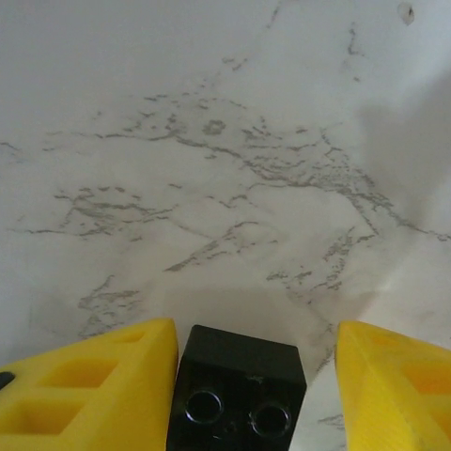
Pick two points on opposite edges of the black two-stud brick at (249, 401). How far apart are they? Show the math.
Real span ≈ 2.9 cm
Edges: (176, 386), (299, 412)
Span in pixels = √((299 − 176)² + (412 − 386)²) = 126 px
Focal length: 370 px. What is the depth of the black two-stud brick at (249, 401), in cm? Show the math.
Depth = focal length × real span / span in pixels = 370 × 2.9 / 126 = 8.5 cm
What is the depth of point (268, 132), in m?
0.10
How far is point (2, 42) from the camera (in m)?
0.09
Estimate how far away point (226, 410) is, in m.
0.08
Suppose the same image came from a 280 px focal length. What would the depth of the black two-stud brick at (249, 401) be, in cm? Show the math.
Depth = focal length × real span / span in pixels = 280 × 2.9 / 126 = 6.4 cm
